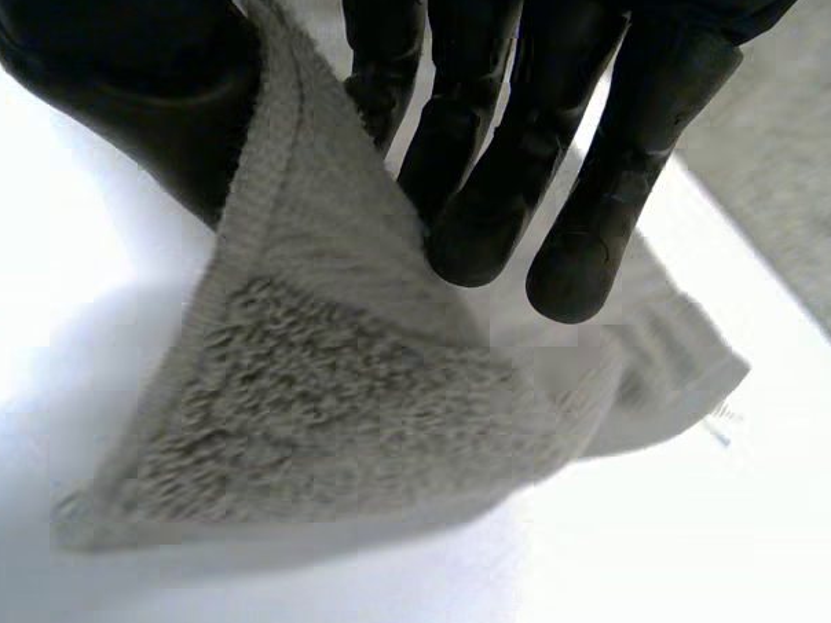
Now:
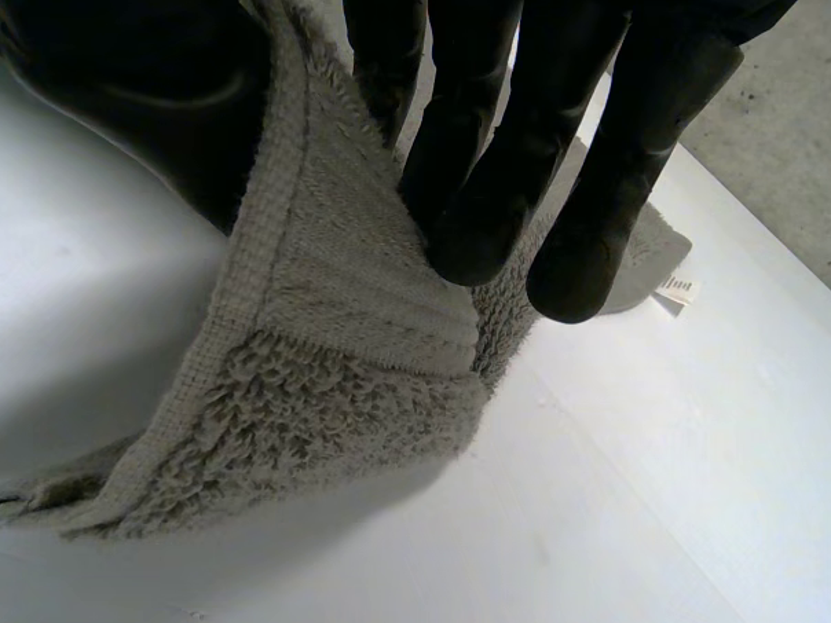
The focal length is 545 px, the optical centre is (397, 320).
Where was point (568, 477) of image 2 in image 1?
out of view
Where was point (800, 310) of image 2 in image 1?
out of view
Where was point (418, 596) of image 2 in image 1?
out of view
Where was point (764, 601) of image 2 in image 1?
out of view
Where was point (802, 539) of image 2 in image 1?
out of view
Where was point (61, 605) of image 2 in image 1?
out of view
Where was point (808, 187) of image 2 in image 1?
out of view
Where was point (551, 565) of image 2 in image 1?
out of view
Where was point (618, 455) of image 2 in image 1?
out of view
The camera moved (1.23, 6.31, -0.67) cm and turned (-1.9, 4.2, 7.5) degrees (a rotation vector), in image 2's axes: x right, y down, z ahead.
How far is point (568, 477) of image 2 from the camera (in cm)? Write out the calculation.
In image 1: out of view, so can't triangulate
Depth: about 18.0 cm
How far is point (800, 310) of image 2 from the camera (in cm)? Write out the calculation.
In image 1: out of view, so can't triangulate
Depth: about 45.2 cm
